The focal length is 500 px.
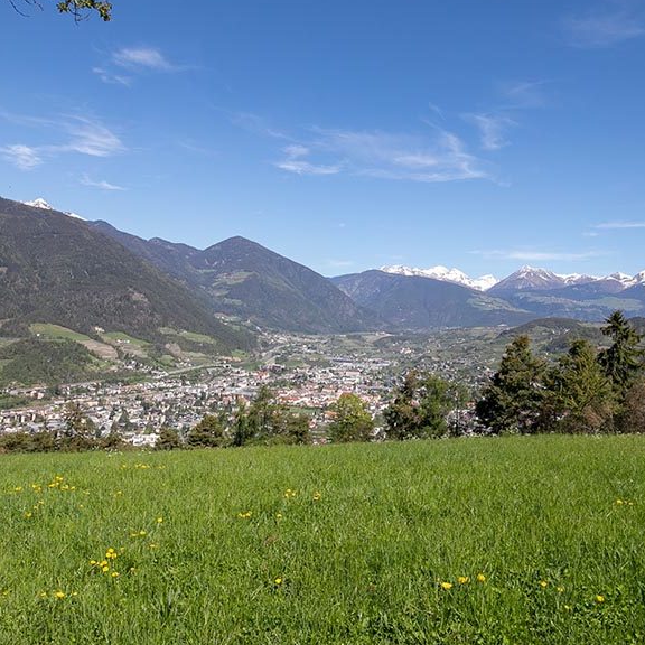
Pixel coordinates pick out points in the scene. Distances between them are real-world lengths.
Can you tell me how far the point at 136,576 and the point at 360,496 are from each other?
3696 mm

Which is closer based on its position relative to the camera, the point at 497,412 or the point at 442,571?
the point at 442,571

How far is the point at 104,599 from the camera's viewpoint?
5.11 meters

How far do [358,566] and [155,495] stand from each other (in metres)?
4.84

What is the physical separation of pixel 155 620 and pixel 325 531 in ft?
7.87

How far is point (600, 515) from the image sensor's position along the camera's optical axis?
6.55m

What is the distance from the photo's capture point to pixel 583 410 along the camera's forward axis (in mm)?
33682

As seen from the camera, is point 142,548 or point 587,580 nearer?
point 587,580

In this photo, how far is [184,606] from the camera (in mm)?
4937

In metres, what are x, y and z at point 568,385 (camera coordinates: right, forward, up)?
(17.55, 35.49, -4.39)

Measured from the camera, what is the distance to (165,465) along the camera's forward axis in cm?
1356

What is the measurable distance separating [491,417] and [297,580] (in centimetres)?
3910

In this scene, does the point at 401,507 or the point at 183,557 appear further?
the point at 401,507

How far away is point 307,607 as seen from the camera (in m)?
4.78

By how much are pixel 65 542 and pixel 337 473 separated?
17.0ft

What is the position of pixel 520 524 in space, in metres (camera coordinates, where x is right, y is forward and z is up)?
(2.47, 6.40, -2.48)

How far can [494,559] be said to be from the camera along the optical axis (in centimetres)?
540

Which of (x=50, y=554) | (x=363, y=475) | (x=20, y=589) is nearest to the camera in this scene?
(x=20, y=589)

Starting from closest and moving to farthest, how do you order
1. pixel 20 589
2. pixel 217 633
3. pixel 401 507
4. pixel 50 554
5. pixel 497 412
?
pixel 217 633
pixel 20 589
pixel 50 554
pixel 401 507
pixel 497 412

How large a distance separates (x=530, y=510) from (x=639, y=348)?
42.8 m

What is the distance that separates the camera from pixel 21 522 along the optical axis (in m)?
7.85

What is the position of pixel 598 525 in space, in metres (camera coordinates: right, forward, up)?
(3.33, 6.15, -2.41)

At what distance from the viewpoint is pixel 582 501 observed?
291 inches
